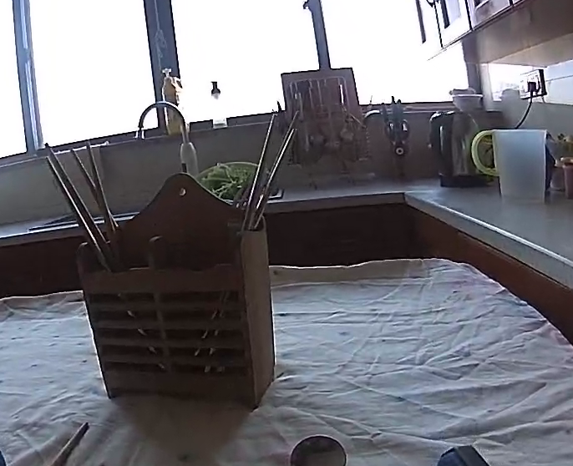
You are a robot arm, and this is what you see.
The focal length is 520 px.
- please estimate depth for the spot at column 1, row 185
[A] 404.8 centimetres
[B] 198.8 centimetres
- [B] 198.8 centimetres
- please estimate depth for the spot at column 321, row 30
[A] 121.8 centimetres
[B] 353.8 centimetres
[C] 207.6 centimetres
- [C] 207.6 centimetres
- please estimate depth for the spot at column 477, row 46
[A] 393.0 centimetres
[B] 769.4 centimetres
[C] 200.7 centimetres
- [C] 200.7 centimetres
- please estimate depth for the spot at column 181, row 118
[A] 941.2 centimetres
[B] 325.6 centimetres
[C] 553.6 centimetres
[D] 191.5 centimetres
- [D] 191.5 centimetres
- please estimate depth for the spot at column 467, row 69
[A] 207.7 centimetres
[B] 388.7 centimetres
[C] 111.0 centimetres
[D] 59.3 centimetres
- [A] 207.7 centimetres
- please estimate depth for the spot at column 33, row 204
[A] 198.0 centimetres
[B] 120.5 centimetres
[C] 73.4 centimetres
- [A] 198.0 centimetres
